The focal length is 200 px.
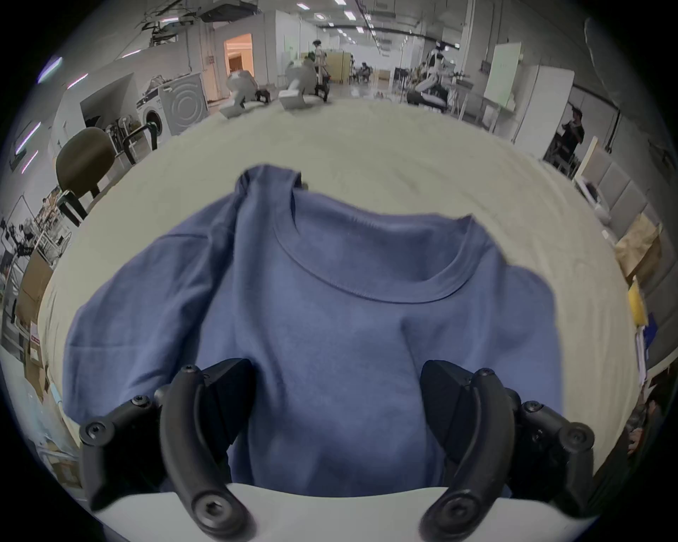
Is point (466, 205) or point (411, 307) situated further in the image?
point (466, 205)

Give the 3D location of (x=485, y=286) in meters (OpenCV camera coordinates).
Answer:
(0.128, 0.013, 0.146)

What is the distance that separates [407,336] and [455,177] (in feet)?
0.727

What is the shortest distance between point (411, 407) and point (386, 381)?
25 mm

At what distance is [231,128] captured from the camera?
34.3cm

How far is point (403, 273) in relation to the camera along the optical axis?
161 mm

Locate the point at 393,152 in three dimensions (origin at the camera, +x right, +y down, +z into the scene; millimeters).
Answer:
(78, -171, 248)

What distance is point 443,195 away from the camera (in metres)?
0.190

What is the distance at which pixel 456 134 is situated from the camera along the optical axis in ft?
1.239

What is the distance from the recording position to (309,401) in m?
0.110

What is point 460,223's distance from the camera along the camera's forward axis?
180mm

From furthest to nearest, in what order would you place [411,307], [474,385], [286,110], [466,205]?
1. [286,110]
2. [466,205]
3. [411,307]
4. [474,385]

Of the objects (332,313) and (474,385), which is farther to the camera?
(332,313)

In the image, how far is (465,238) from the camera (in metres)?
0.168

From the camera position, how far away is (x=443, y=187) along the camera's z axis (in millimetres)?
201

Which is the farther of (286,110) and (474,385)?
(286,110)

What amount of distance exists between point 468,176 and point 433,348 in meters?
0.247

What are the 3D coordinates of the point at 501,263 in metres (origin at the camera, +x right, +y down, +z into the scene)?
(0.153, -0.008, 0.149)

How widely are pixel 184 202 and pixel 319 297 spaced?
199 millimetres

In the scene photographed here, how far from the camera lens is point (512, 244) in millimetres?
156

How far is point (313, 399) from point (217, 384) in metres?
0.060

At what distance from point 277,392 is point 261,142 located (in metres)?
0.342

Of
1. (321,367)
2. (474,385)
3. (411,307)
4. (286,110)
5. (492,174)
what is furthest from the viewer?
(286,110)
